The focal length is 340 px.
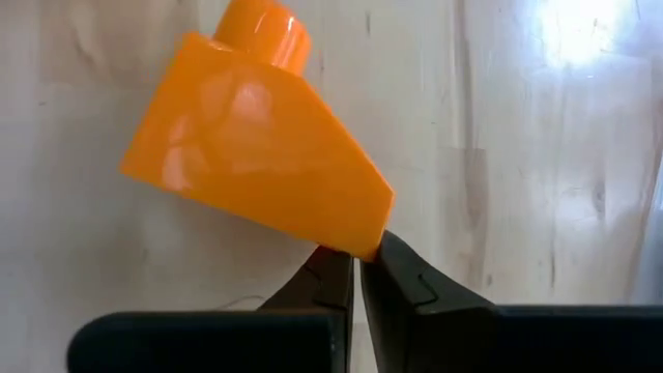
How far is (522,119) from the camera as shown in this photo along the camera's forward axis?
14.1 centimetres

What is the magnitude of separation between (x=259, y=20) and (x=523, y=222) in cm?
12.6

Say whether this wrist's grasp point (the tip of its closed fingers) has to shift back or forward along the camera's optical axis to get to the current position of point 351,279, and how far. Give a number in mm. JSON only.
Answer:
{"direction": "back", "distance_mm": 36}

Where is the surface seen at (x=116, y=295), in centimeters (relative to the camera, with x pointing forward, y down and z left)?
(10.1, 3.3, 6.4)

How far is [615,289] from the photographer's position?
0.153 m

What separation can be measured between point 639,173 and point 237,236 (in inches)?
7.24

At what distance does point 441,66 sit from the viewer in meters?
0.132

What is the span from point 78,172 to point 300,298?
0.082 m

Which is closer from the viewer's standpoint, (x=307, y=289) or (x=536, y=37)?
(x=307, y=289)

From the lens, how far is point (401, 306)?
2.50 inches

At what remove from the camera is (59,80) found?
0.323ft

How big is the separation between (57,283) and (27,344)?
18 millimetres

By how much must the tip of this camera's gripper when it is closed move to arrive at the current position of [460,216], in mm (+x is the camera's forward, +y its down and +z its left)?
(24, -6, -40)

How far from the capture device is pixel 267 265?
113 millimetres

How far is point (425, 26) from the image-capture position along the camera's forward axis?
0.427ft

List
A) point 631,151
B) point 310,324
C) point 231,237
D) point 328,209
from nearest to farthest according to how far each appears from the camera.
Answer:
point 310,324 < point 328,209 < point 231,237 < point 631,151

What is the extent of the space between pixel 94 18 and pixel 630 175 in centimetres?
22.3

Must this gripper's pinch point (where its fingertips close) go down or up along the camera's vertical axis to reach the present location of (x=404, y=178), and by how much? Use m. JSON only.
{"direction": "up", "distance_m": 0.021}

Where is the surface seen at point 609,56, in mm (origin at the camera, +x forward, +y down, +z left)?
(155, -59, -129)

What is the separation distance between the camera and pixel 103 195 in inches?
3.97

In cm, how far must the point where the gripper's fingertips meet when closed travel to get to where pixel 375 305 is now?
2.9

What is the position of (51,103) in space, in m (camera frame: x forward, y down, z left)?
(0.098, -0.024, 0.081)

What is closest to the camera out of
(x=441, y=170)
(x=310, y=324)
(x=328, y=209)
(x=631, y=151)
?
(x=310, y=324)

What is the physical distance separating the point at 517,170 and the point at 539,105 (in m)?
0.031

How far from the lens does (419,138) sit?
0.129 metres

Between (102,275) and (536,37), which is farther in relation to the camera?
(536,37)

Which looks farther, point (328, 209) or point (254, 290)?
point (254, 290)
